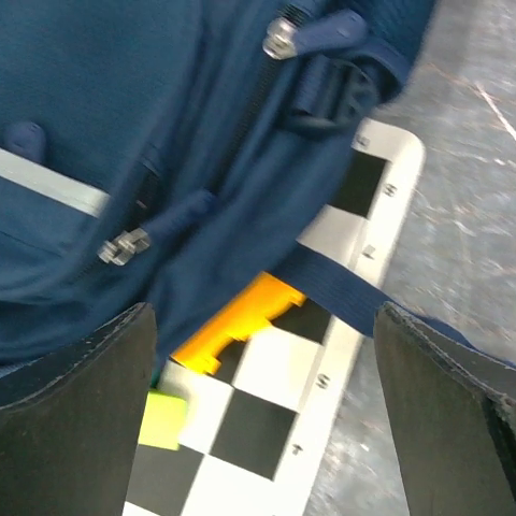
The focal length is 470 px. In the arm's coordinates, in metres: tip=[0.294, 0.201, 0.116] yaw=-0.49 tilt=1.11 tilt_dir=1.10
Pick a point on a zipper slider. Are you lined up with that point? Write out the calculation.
Zipper slider: at (333, 32)
Spot straight below the gripper: (277, 332)
Error right in the image ≈ 0.026 m
Error up in the image ≈ 0.110 m
Image right, in the arm's axes = (cos(yaw), sin(yaw)) = (cos(-0.49), sin(-0.49)) = (0.882, -0.471)
Image up, in the arm's axes = (-sin(yaw), cos(yaw)) = (0.471, 0.882)
Move = error right × image right + error up × image up = 0.026 × (0.882, -0.471) + 0.110 × (0.471, 0.882) = (0.075, 0.085) m
Goal = tip + move = (0.294, 0.201) + (0.075, 0.085) = (0.369, 0.286) m
Distance to move = √(0.075² + 0.085²) = 0.113 m
Lined up (within 0.02 m)? 0.113 ≥ 0.02, so no
